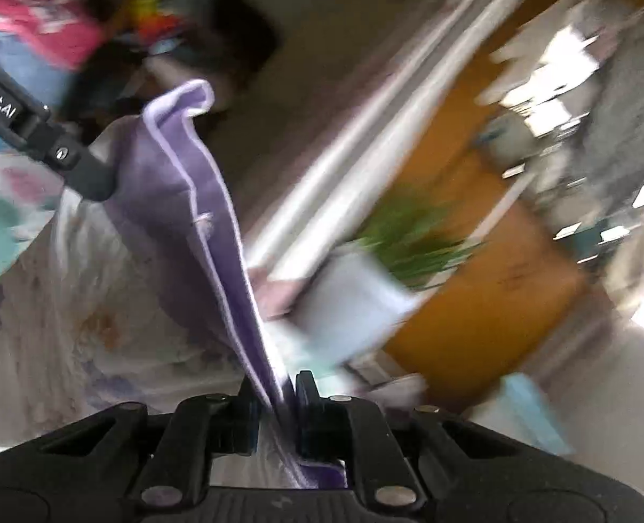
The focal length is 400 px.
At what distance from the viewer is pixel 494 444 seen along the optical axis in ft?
0.236

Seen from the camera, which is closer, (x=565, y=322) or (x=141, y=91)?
(x=141, y=91)

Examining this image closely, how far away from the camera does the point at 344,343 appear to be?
1.330 m

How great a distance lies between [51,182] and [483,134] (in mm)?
1547

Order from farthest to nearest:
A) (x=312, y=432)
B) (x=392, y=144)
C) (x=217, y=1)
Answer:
1. (x=217, y=1)
2. (x=392, y=144)
3. (x=312, y=432)

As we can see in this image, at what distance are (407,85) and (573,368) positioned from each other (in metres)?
1.337

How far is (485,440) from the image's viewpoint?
7.4 cm

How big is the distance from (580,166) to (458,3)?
0.966 meters

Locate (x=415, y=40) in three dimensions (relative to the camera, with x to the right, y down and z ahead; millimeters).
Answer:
(203, -458, 718)

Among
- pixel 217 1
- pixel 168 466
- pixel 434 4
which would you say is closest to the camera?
pixel 168 466

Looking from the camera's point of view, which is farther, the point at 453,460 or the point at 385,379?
the point at 385,379

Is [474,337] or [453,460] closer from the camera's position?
[453,460]

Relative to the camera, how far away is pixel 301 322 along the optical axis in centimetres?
137.0

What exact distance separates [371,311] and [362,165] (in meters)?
0.580

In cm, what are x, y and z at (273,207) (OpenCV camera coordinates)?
(-9.5, -11.0, 79.0)

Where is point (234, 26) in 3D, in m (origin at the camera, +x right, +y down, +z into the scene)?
(-0.335, -0.983, 1.419)

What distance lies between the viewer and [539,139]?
137.7 centimetres

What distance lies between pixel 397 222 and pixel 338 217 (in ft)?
1.853

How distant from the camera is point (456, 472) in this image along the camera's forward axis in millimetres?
60

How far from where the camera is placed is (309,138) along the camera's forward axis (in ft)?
2.596

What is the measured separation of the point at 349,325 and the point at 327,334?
8.0 cm

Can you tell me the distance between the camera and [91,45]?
96.8cm

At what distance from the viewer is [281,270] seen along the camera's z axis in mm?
940
